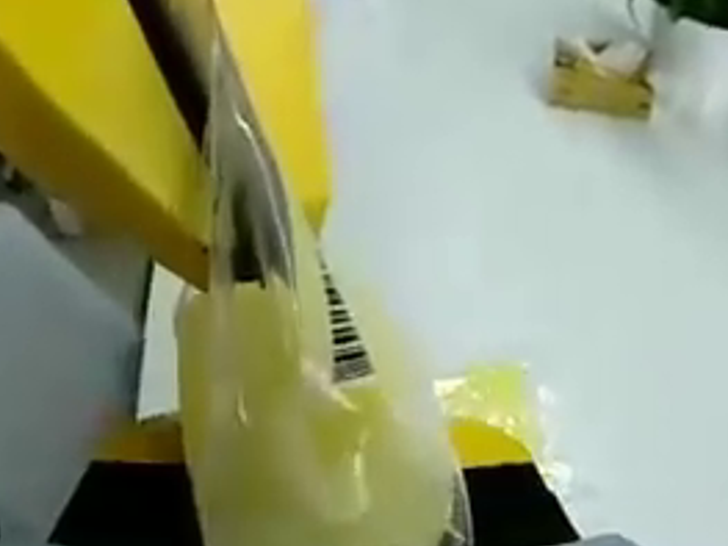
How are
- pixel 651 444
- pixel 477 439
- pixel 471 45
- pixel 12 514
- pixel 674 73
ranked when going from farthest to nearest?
pixel 471 45 → pixel 674 73 → pixel 651 444 → pixel 12 514 → pixel 477 439

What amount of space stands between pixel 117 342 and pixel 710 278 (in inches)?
20.48

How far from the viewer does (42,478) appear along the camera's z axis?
356 mm

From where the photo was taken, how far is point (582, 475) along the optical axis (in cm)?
37.0

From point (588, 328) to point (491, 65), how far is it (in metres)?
0.446

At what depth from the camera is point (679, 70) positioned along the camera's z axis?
60.9 centimetres

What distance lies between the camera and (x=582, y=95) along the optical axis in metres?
0.648

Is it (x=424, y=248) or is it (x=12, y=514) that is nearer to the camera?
(x=12, y=514)

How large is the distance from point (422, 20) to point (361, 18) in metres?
0.101

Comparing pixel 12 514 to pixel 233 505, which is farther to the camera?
pixel 12 514

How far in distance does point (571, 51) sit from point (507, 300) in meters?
0.348

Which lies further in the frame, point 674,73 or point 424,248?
point 674,73

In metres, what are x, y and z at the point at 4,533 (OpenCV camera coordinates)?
(-0.231, 0.191, 0.313)

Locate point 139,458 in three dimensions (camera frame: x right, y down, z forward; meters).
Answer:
(-0.035, 0.031, 0.086)

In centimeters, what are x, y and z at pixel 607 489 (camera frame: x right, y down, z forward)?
(16.7, 15.5, 36.1)

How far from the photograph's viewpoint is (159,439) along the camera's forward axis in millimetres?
91

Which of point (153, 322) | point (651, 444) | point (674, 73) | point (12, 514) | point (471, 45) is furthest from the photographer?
point (471, 45)

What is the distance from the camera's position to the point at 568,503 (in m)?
0.358

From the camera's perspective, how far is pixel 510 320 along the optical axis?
0.467 m

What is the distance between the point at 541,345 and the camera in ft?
1.470

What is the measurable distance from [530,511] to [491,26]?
893 millimetres

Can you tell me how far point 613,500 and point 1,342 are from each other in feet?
1.399

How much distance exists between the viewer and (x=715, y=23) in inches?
21.29
